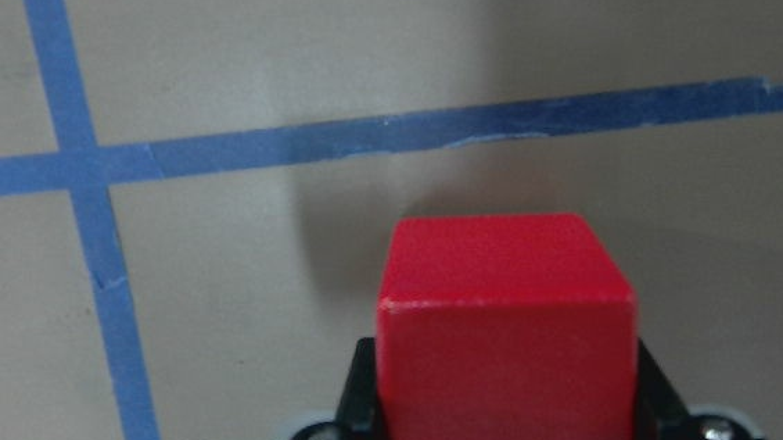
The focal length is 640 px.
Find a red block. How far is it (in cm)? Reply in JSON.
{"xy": [506, 339], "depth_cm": 12.1}
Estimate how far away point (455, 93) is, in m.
0.165
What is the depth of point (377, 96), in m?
0.164
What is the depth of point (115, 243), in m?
0.171
